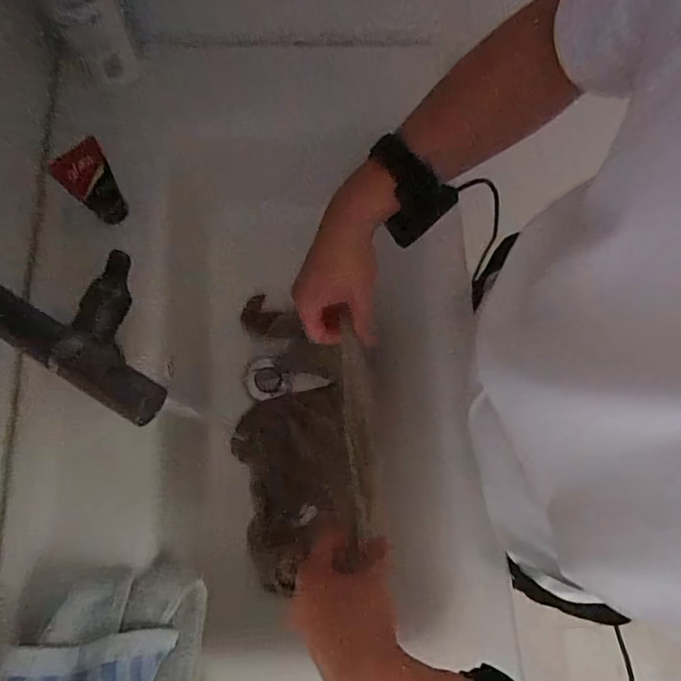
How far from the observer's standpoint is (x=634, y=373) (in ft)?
0.674

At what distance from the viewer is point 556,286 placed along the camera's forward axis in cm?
28.7

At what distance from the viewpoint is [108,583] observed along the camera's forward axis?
1.487 feet

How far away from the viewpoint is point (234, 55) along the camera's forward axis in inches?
24.54

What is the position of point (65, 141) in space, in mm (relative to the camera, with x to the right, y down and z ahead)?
(-332, -240, 612)

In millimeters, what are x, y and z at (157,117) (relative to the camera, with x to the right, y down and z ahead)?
(-224, -272, 619)

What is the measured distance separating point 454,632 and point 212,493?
0.970ft

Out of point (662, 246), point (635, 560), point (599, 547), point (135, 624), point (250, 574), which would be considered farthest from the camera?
point (250, 574)

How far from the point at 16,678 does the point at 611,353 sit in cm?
47.0

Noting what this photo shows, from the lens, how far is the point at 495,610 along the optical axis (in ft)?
1.624

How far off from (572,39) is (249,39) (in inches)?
16.35

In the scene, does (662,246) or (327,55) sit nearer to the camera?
(662,246)

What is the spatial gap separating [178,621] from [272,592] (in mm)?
108

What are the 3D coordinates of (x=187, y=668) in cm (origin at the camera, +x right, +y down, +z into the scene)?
(-13.5, 28.9, 44.6)

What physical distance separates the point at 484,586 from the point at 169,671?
0.984 ft

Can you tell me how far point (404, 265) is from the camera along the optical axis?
1.621ft

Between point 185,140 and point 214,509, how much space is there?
46.3cm

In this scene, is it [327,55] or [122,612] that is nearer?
[122,612]

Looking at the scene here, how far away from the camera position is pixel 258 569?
21.68 inches

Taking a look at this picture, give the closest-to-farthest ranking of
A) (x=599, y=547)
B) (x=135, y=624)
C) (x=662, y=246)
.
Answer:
(x=662, y=246)
(x=599, y=547)
(x=135, y=624)

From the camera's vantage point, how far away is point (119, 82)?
573 millimetres

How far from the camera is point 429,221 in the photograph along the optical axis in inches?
19.26

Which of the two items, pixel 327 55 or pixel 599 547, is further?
pixel 327 55
